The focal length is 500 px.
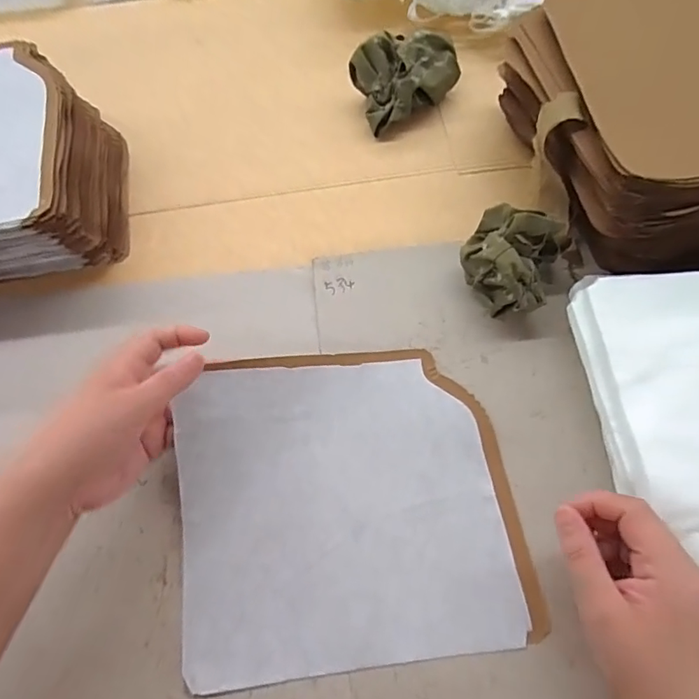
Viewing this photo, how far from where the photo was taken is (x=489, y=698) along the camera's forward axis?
0.31 meters

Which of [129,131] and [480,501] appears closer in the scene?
[480,501]

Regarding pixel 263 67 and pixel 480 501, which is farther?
pixel 263 67

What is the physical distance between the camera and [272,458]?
379mm

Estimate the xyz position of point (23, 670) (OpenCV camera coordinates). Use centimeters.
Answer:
(-21.5, 21.2, 33.2)

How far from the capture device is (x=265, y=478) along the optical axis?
37.3 centimetres

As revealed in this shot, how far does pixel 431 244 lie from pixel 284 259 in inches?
5.41

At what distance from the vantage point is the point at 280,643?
1.080 ft

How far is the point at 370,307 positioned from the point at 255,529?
0.672 feet

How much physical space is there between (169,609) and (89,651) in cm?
5.6

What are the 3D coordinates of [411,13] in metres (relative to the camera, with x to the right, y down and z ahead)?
(0.071, -0.386, 0.576)

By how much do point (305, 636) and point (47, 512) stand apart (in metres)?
0.18

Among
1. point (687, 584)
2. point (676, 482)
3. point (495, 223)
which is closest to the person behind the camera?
point (687, 584)

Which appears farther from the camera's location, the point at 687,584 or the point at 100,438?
the point at 100,438

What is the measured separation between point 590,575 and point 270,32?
648 mm

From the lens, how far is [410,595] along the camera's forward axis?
33.6 cm

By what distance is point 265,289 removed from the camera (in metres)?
0.45

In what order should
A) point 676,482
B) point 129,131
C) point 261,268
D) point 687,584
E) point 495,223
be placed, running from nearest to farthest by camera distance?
point 687,584 < point 676,482 < point 495,223 < point 261,268 < point 129,131

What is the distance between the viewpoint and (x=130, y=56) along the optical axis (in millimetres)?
617

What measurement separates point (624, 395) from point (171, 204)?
44.1 centimetres

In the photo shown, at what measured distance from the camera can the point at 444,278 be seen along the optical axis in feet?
1.46

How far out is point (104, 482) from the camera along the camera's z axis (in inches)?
12.85

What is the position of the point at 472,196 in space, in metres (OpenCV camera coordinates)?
(0.119, -0.149, 0.488)
